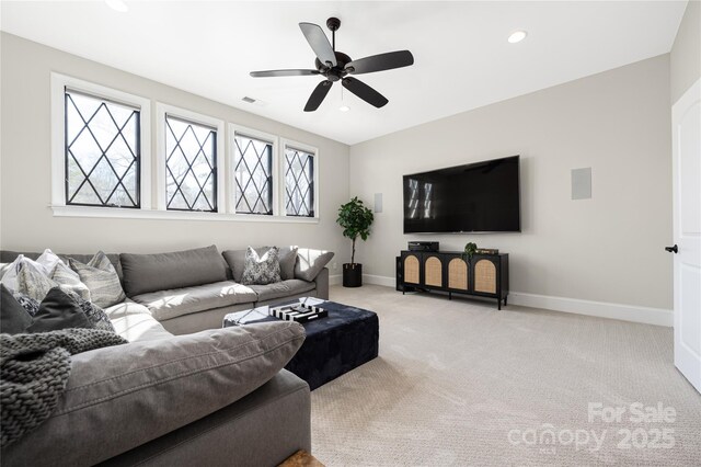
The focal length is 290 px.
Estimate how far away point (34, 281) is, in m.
1.729
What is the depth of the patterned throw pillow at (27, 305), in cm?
107.0
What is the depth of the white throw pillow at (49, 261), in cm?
220.1
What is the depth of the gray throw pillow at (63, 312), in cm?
90.8
